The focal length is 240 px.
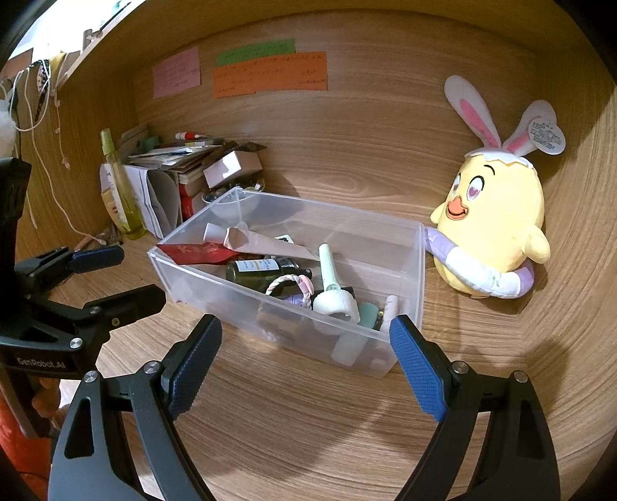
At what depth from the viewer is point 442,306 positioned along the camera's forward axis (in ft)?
0.796

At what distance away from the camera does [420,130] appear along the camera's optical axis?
27.4cm

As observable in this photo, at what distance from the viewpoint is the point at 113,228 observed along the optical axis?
0.392 m

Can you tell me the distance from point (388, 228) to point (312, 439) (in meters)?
0.231

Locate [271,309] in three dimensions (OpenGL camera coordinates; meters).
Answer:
(-0.024, -0.040, -0.173)

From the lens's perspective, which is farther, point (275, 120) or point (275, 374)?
point (275, 120)

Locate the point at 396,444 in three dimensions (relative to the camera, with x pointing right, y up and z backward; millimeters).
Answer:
(73, -150, -134)

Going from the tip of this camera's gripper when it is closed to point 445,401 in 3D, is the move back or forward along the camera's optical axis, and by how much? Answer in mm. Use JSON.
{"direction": "back", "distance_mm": 74}

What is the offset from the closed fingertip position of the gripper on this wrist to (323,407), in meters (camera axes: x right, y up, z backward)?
(0.015, -0.089, -0.038)

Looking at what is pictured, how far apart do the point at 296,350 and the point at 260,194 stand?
20.4 cm

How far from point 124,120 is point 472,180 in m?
0.673

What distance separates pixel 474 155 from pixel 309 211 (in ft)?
0.712

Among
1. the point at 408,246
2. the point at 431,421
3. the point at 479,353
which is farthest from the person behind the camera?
the point at 408,246

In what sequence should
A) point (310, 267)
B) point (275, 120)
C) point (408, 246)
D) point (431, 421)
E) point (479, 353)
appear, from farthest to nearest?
point (275, 120), point (310, 267), point (408, 246), point (479, 353), point (431, 421)

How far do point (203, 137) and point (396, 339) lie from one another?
453mm

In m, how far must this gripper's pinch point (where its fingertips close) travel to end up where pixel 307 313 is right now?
0.031

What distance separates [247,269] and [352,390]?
147mm

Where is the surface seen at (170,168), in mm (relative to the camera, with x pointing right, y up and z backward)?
(-200, 131, -299)

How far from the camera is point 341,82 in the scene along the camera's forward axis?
0.889ft

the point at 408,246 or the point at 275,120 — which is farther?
the point at 275,120

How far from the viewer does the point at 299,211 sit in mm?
299

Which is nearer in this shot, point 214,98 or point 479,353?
point 479,353

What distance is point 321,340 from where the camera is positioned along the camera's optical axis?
6.89 inches

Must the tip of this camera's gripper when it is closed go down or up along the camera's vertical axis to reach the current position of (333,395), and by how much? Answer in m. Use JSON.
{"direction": "down", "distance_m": 0.082}

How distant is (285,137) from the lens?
355 mm

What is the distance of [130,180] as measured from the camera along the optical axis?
0.318 m

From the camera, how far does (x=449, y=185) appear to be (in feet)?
0.990
